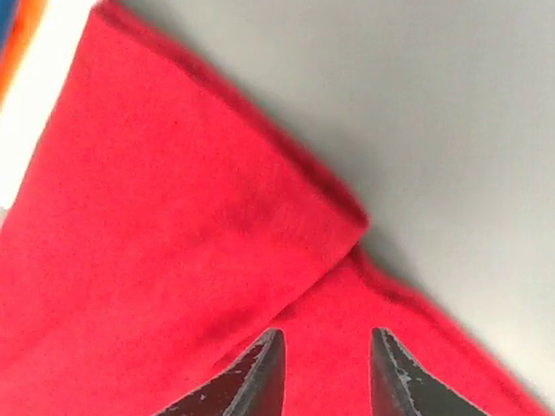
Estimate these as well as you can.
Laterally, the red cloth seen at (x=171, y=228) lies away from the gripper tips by 6.0 cm left.
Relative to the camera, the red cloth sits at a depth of 19.8 cm.
